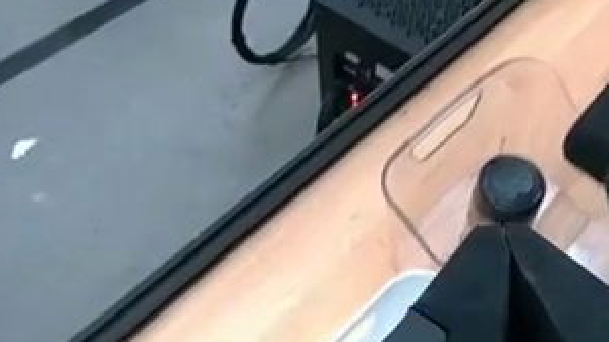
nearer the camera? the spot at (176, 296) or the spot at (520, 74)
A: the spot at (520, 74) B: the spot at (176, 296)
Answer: B
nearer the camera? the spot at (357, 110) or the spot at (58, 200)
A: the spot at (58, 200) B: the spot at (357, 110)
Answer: B
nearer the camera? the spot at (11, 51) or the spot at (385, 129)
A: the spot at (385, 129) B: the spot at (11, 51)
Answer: A
